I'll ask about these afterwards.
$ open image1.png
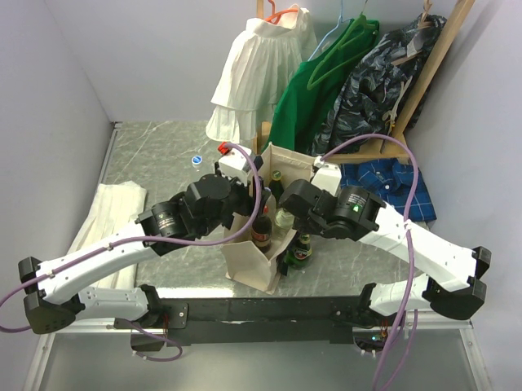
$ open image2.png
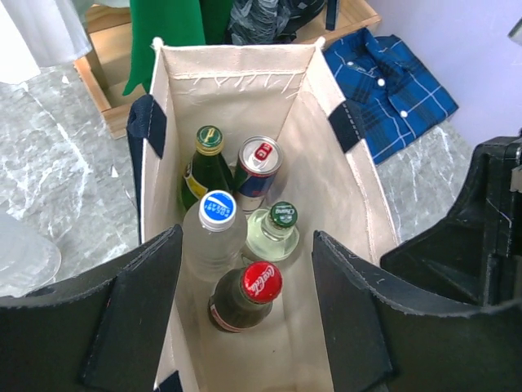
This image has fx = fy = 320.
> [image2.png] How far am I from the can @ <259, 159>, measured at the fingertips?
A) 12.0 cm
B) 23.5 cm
B
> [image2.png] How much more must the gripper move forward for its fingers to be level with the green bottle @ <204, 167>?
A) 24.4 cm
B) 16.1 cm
B
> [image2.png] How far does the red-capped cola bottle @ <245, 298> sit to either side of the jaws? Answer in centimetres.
left by 0.4 cm
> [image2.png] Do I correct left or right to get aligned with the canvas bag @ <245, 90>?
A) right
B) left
B
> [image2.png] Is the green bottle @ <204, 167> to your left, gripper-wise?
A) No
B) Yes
B
